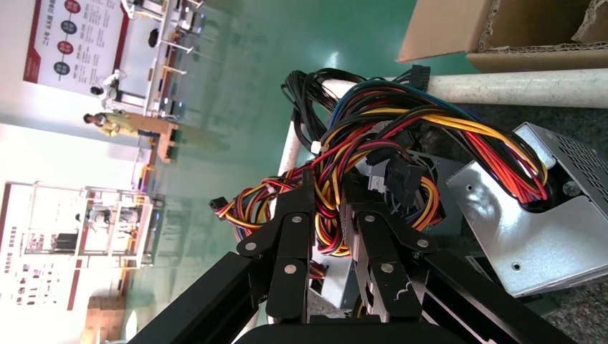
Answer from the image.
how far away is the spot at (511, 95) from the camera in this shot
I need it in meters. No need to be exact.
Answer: About 0.27 meters.
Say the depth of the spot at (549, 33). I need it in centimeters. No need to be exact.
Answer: About 32 centimeters.
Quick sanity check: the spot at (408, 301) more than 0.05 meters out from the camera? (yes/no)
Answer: Yes.
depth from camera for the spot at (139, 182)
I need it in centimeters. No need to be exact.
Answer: About 622 centimeters.
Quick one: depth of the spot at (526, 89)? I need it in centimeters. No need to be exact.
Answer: About 25 centimeters.
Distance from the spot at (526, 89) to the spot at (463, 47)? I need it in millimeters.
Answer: About 101 millimeters.
